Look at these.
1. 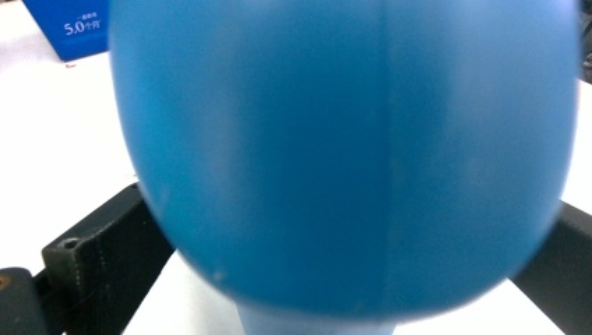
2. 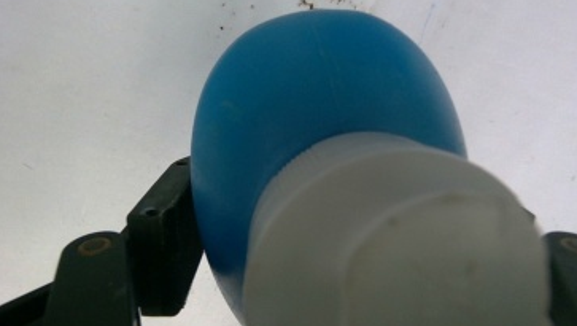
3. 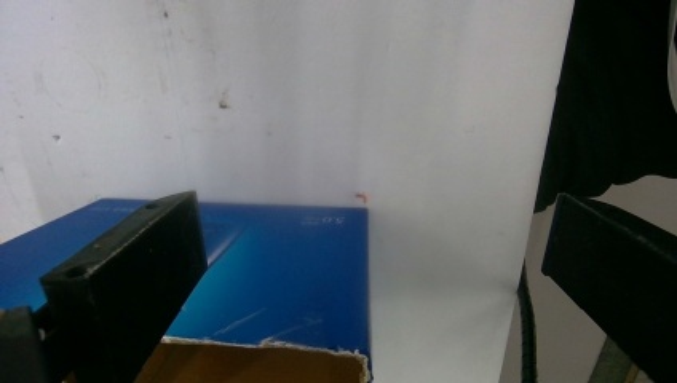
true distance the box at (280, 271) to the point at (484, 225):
184mm
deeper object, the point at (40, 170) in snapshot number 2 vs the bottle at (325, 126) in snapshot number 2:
The point at (40, 170) in snapshot number 2
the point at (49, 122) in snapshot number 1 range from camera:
253mm
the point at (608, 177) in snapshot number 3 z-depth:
367mm
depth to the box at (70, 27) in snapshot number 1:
300mm
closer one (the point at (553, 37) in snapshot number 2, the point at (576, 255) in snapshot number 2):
The point at (576, 255) in snapshot number 2
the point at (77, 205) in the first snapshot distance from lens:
198mm
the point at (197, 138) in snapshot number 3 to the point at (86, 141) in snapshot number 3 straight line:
100mm
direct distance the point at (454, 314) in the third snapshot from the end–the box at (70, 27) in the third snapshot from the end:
401mm
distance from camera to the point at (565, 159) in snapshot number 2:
246mm
